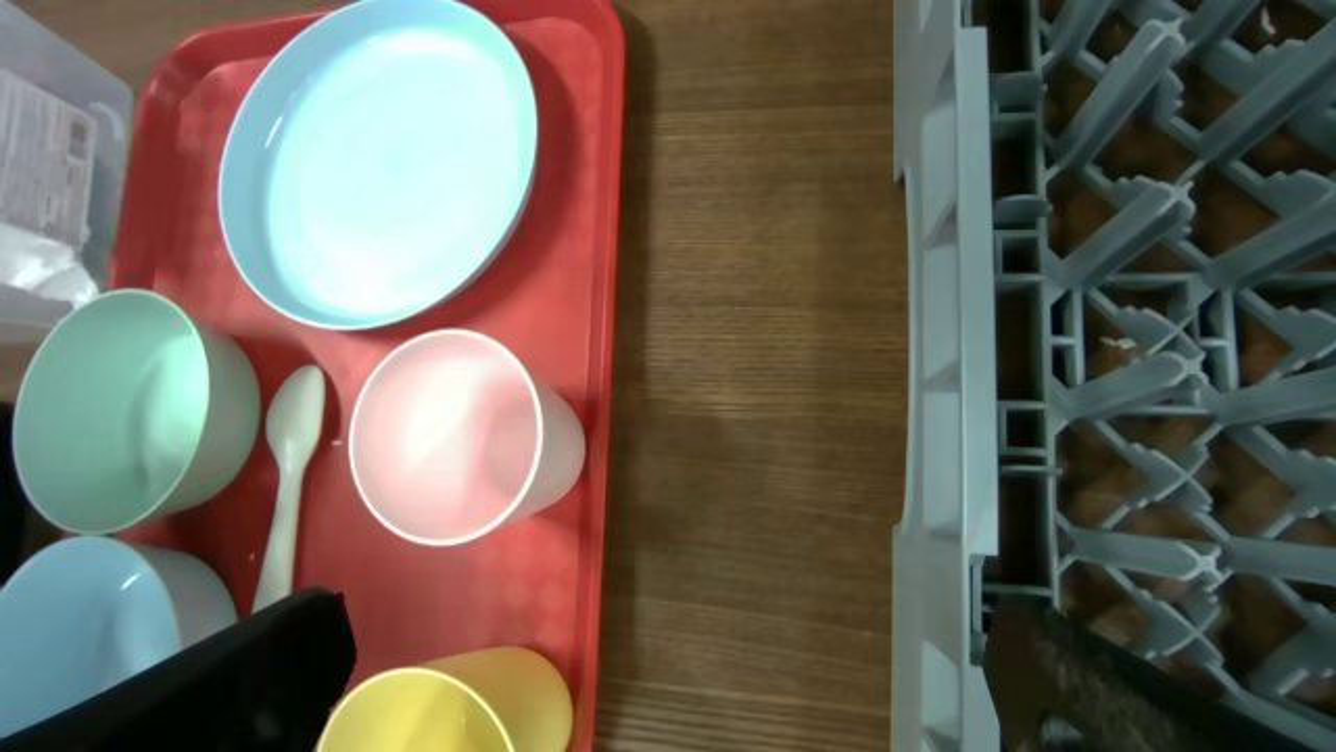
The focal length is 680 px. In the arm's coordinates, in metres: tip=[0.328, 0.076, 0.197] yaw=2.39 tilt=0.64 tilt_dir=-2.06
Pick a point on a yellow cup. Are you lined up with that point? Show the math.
Yellow cup: pixel (401, 709)
Where the gripper would land if it went straight down: (753, 542)
Error right in the picture ≈ -0.122 m
Error up in the picture ≈ -0.057 m
Picture right, in the arm's axes = (cos(yaw), sin(yaw)) = (cos(2.39), sin(2.39)) = (-0.731, 0.683)
Picture up, in the arm's axes = (-sin(yaw), cos(yaw)) = (-0.683, -0.731)
Move = error right × picture right + error up × picture up = -0.122 × (-0.731, 0.683) + (-0.057) × (-0.683, -0.731) = (0.128, -0.042) m
Goal = tip + move = (0.328, 0.076) + (0.128, -0.042) = (0.456, 0.034) m
Length of the move = √(0.128² + (-0.042)²) = 0.135 m
Lined up (within 0.02 m)? 0.135 ≥ 0.02, so no
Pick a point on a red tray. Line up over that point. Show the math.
Red tray: pixel (504, 592)
Where the gripper would land if it went straight down: (753, 542)
Error right in the picture ≈ -0.115 m
Error up in the picture ≈ -0.024 m
Picture right, in the arm's axes = (cos(yaw), sin(yaw)) = (cos(2.39), sin(2.39)) = (-0.731, 0.683)
Picture up, in the arm's axes = (-sin(yaw), cos(yaw)) = (-0.683, -0.731)
Move = error right × picture right + error up × picture up = -0.115 × (-0.731, 0.683) + (-0.024) × (-0.683, -0.731) = (0.100, -0.061) m
Goal = tip + move = (0.328, 0.076) + (0.100, -0.061) = (0.428, 0.015) m
Length of the move = √(0.100² + (-0.061)²) = 0.117 m
Lined up before moving (within 0.02 m)? 0.117 ≥ 0.02, so no
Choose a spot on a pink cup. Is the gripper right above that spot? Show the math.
Pink cup: pixel (466, 437)
Where the gripper would land if it went straight down: (753, 542)
Error right in the picture ≈ -0.129 m
Error up in the picture ≈ 0.045 m
Picture right, in the arm's axes = (cos(yaw), sin(yaw)) = (cos(2.39), sin(2.39)) = (-0.731, 0.683)
Picture up, in the arm's axes = (-sin(yaw), cos(yaw)) = (-0.683, -0.731)
Move = error right × picture right + error up × picture up = -0.129 × (-0.731, 0.683) + 0.045 × (-0.683, -0.731) = (0.064, -0.121) m
Goal = tip + move = (0.328, 0.076) + (0.064, -0.121) = (0.392, -0.045) m
Length of the move = √(0.064² + (-0.121)²) = 0.137 m
Lined up (within 0.02 m)? 0.137 ≥ 0.02, so no
